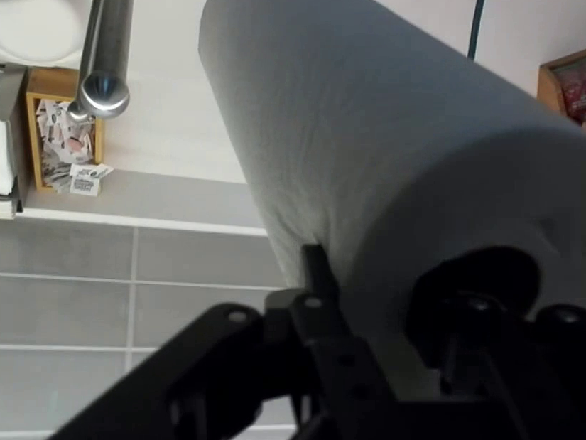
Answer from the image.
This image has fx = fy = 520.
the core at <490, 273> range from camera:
0.142 m
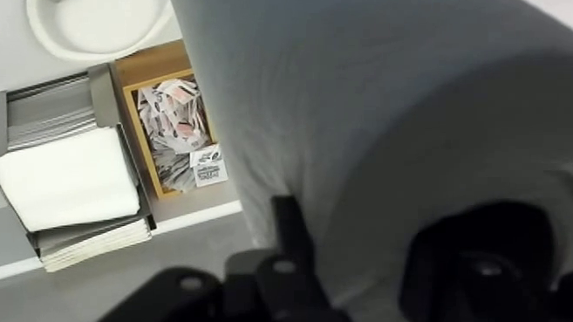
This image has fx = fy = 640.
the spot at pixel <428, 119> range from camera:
0.127 m
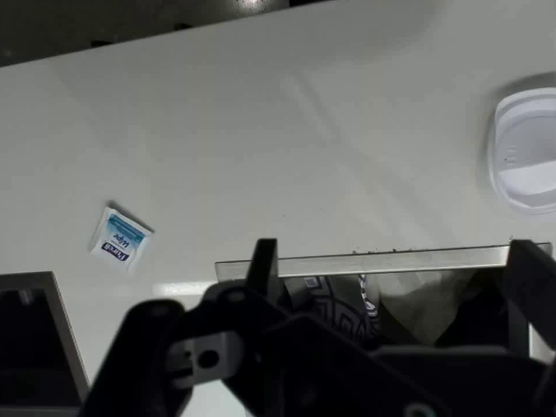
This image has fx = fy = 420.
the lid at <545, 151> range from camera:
0.289 m
